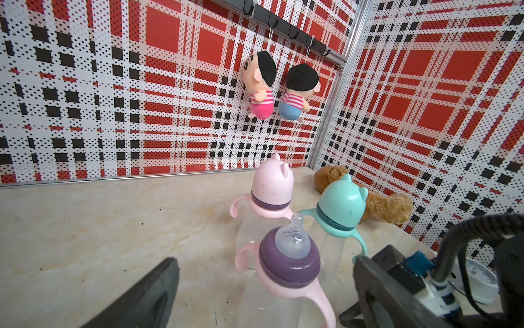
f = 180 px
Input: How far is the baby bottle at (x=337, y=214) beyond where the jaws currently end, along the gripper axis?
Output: around 6.2 in
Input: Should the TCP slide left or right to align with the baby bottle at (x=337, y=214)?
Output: right
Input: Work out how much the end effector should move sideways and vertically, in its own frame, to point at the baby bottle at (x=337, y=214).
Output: right: 4.4 in, down: 4.3 in
